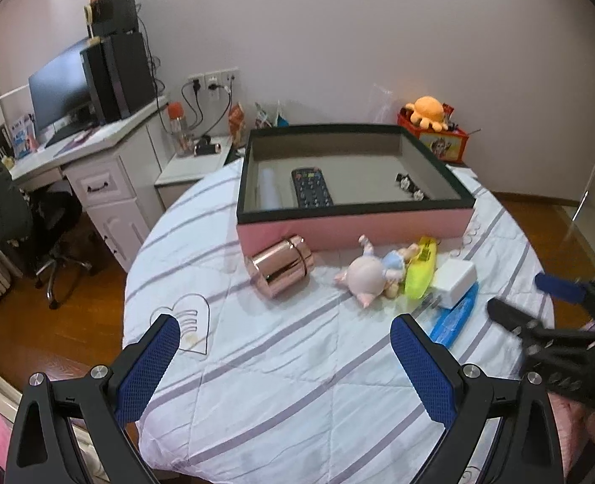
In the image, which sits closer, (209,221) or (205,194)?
(209,221)

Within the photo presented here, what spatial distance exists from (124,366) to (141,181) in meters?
0.990

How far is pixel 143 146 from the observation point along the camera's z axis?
85.1 centimetres

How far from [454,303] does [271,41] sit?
1183 mm

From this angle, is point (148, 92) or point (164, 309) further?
point (148, 92)

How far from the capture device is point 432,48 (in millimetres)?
874

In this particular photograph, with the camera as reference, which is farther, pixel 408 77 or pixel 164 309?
pixel 408 77

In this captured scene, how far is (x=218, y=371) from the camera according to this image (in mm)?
188

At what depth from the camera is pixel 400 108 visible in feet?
3.637

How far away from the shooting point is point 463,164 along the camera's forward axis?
107.2 cm

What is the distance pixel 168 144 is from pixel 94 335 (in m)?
0.979

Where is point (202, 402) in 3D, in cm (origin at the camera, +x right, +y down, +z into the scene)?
(-7.4, 12.8, 16.8)

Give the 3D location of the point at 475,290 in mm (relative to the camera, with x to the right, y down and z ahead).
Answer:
(185, 49, 220)

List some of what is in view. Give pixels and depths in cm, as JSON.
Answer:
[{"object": "small dark trinket", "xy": [409, 187], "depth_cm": 34.6}, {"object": "pale tube", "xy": [267, 187], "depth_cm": 33.0}, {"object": "pink box", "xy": [352, 228], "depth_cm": 26.6}, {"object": "white charger", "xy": [456, 282], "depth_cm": 20.8}, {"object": "remote", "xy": [311, 188], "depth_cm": 33.6}, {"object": "pig doll", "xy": [369, 274], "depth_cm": 22.3}]

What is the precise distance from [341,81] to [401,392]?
1.218 m

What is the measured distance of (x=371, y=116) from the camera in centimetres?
110.6

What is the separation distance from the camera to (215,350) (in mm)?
202

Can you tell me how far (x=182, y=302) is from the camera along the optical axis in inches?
9.23
